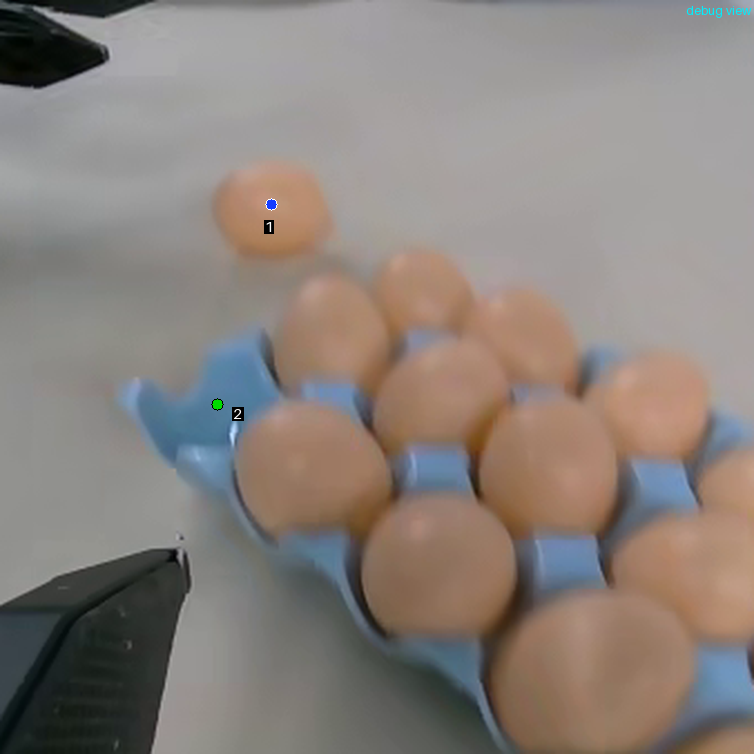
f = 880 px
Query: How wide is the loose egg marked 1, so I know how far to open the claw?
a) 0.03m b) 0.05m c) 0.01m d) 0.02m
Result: b
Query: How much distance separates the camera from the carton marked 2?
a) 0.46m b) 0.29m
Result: b
